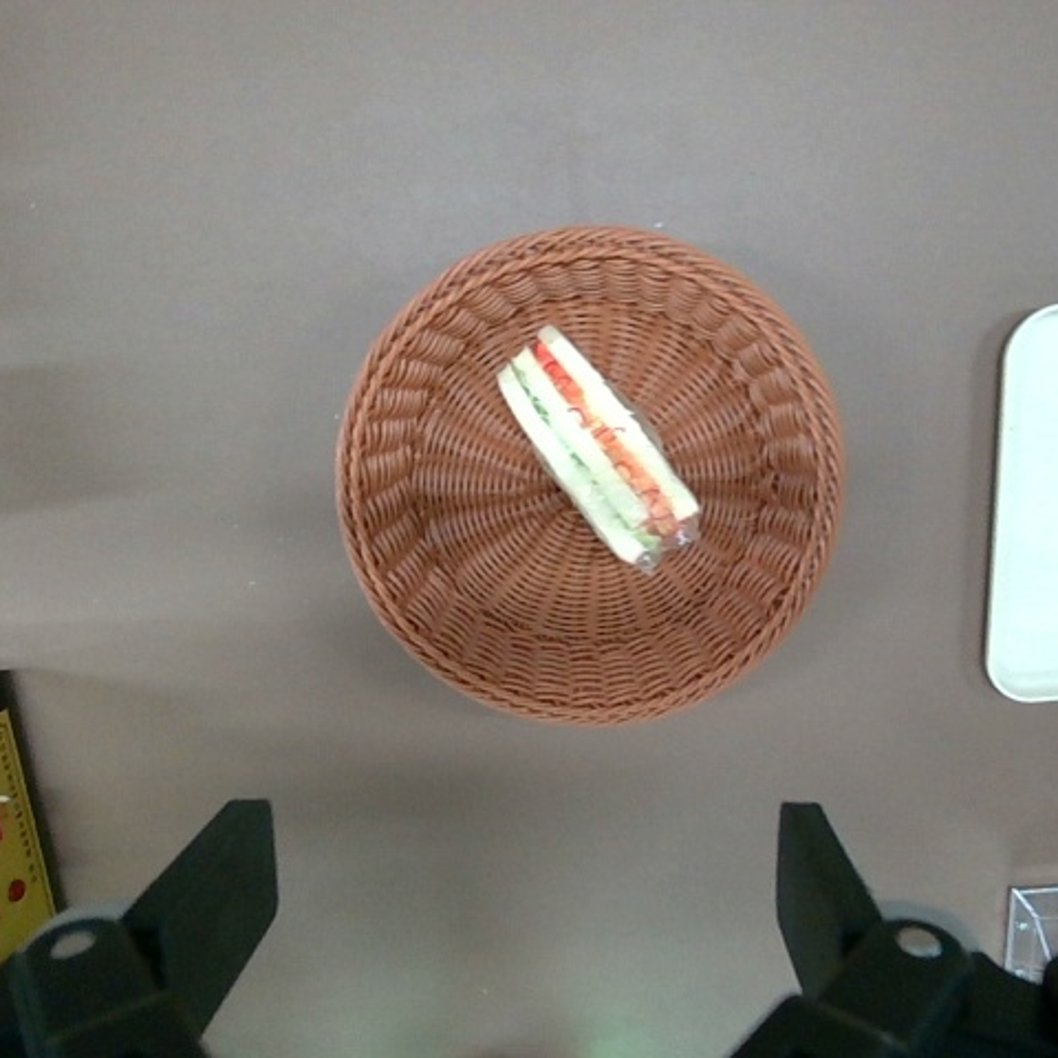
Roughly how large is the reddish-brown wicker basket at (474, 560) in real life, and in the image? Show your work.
Actual size: about 29.0 cm
Opposite edges: (367, 364), (814, 588)
Size in the image = sqrt((814 - 367)^2 + (588 - 364)^2) = 500 px
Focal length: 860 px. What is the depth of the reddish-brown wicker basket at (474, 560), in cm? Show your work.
Depth = focal length * actual size / size in the image = 860 * 29.0 / 500 = 49.9 cm
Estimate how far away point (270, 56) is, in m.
0.483
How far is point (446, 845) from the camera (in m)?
0.613
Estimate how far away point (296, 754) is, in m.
0.592
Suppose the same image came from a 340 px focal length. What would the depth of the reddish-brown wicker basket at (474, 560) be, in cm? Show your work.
Depth = focal length * actual size / size in the image = 340 * 29.0 / 500 = 19.7 cm
